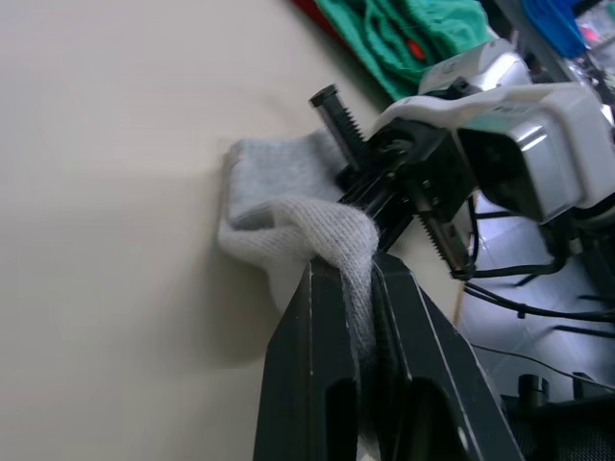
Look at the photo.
Is it the spot at pixel (x=504, y=101) or the spot at pixel (x=461, y=81) that's closer to the camera?
1: the spot at pixel (x=504, y=101)
2: the spot at pixel (x=461, y=81)
Answer: 1
Work out how far the spot at pixel (x=472, y=38) is from the spot at pixel (x=420, y=199).
1: 42.2 centimeters
2: 71.7 centimeters
3: 24.8 centimeters
4: 121.8 centimeters
Answer: 3
Give the depth of the spot at pixel (x=186, y=236) relative to the camera.
1: 32.1 centimeters
2: 14.8 centimeters
Answer: 2
